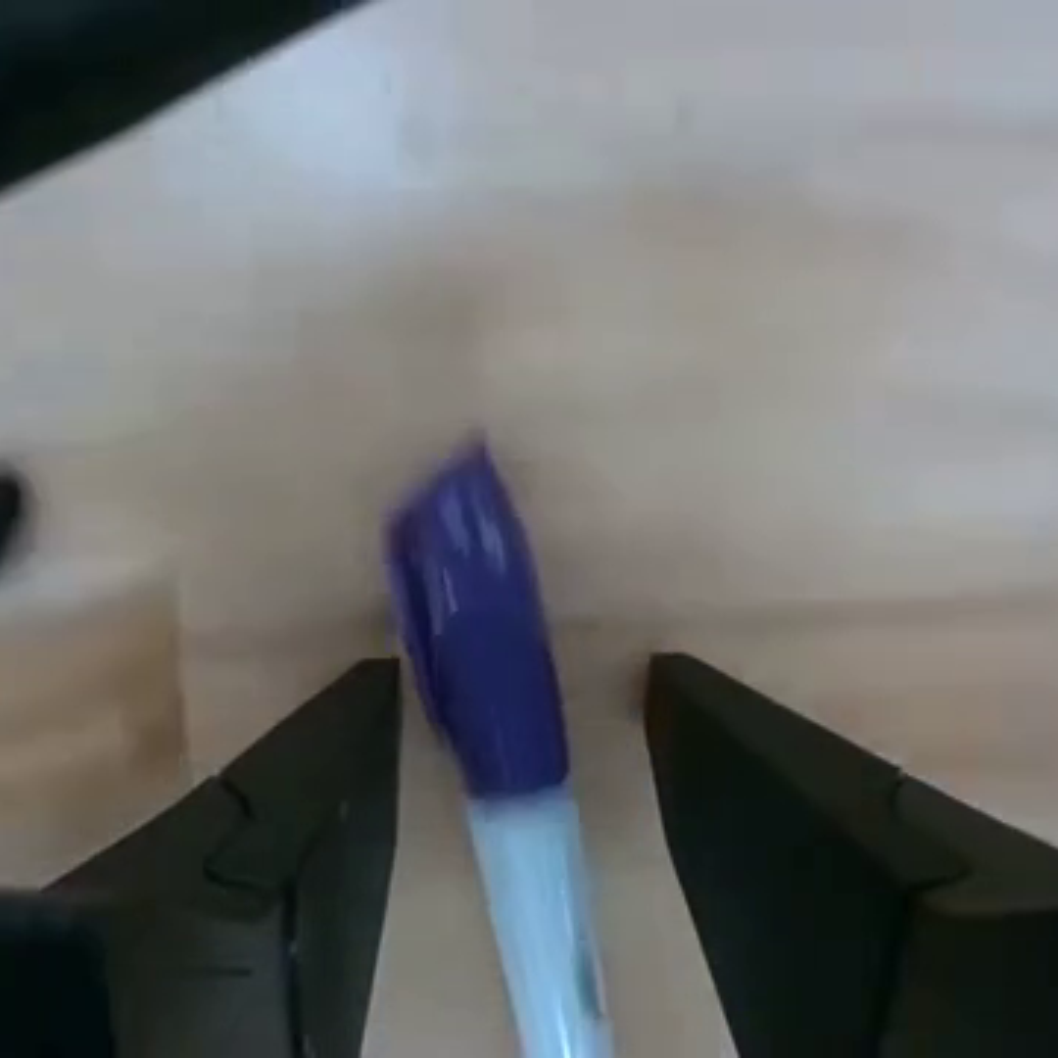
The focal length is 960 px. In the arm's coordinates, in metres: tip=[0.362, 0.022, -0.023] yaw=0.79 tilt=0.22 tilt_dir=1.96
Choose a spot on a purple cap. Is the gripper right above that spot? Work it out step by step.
Purple cap: at (454, 592)
Where the gripper would land: (532, 704)
Gap right in the image ~ -0.010 m
Gap up in the image ~ 0.017 m
Image right, in the arm's axes = (cos(yaw), sin(yaw)) = (cos(0.79), sin(0.79)) = (0.704, 0.710)
Image up, in the arm's axes = (-sin(yaw), cos(yaw)) = (-0.710, 0.704)
Move = gap right * image right + gap up * image up = -0.010 * (0.704, 0.710) + 0.017 * (-0.710, 0.704) = (-0.019, 0.005) m
Goal = tip + move = (0.362, 0.022) + (-0.019, 0.005) = (0.343, 0.027) m
Length of the move = sqrt((-0.019)**2 + 0.005**2) = 0.01965 m
Lined up (within 0.02 m)? 0.01965 < 0.02, so yes
